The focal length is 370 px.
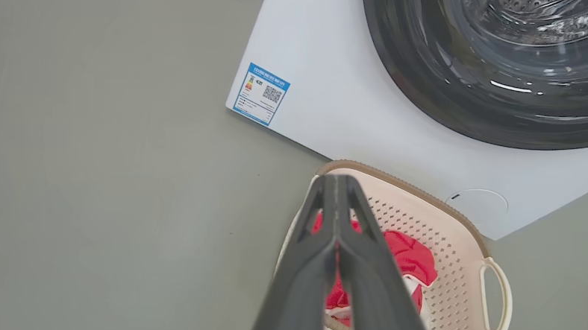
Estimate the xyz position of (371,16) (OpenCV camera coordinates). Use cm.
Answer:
(9.9, -19.2, 46.0)

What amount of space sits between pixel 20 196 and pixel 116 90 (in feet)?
0.761

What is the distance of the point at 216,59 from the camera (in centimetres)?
79.7

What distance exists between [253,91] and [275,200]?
0.197 metres

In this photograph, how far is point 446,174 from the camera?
0.654 m

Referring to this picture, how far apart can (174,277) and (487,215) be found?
1.914ft

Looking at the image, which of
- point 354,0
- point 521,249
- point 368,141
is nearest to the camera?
point 354,0

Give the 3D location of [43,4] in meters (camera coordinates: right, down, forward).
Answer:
(-0.455, -0.294, 0.710)

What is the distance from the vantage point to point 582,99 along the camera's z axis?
461mm

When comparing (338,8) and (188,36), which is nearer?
(338,8)

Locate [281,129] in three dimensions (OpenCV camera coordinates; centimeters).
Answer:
(-2.3, -6.7, 70.3)

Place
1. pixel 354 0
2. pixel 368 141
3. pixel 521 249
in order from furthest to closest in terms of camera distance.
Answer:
pixel 521 249
pixel 368 141
pixel 354 0

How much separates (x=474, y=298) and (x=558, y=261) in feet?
1.645

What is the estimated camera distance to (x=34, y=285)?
45.7cm

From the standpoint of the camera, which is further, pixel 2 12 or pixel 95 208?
pixel 2 12

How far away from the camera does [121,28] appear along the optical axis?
74.9 cm

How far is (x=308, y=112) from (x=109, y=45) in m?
0.391

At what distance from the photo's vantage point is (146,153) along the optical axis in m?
0.614

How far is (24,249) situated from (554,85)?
72.6cm

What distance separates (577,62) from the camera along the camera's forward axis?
0.464m

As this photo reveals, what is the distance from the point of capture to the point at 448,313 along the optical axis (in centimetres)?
54.2

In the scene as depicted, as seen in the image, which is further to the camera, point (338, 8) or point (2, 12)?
point (2, 12)

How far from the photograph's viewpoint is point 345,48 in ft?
1.750
